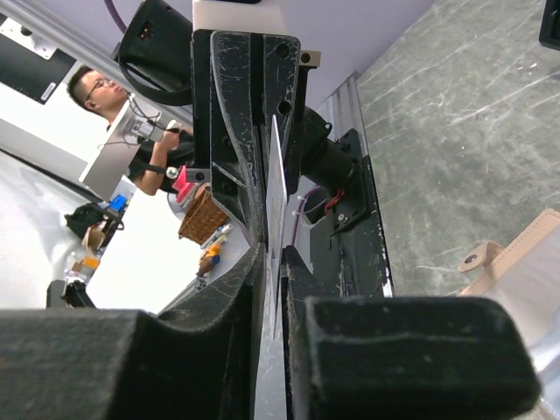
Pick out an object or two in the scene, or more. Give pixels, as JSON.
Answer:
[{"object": "card", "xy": [277, 175]}]

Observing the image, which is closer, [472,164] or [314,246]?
[472,164]

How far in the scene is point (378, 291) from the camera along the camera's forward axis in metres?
0.37

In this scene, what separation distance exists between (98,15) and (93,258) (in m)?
2.67

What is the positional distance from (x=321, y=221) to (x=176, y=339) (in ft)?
1.59

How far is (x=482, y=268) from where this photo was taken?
28.4 cm

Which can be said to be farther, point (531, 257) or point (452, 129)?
point (452, 129)

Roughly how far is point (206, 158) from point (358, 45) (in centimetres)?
55.0

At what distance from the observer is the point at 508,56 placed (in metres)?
0.38

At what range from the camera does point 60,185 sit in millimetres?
3045

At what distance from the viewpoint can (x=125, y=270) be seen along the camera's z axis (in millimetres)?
2541

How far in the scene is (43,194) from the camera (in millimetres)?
2953

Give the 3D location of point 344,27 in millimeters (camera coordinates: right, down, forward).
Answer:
(108, -336, 638)

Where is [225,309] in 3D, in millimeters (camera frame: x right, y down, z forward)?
(-14, 23, 76)

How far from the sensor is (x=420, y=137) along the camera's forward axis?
0.44m

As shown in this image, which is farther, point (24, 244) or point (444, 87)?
point (24, 244)

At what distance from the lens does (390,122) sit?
51.1cm

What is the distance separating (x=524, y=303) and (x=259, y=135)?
0.704 feet
